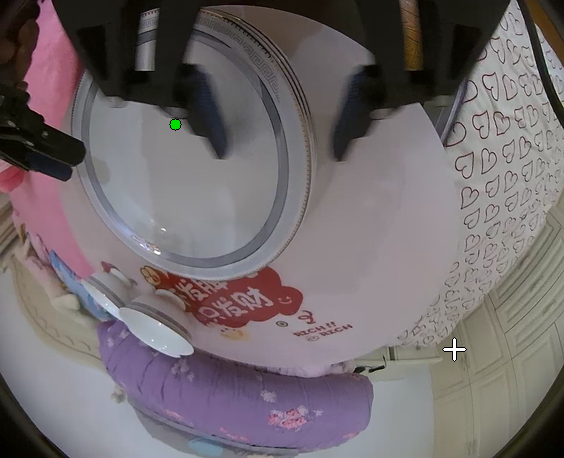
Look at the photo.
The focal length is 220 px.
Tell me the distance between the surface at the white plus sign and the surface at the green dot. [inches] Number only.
77.1
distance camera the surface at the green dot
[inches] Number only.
5.7
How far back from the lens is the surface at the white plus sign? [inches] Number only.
41.7
